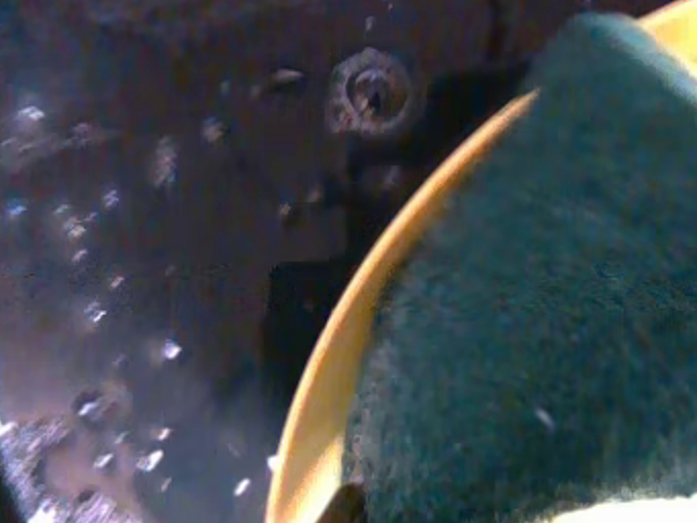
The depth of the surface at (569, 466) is 8.6 centimeters.
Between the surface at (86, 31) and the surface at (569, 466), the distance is 9.6 centimeters.
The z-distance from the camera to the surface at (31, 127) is 11.0 centimeters.
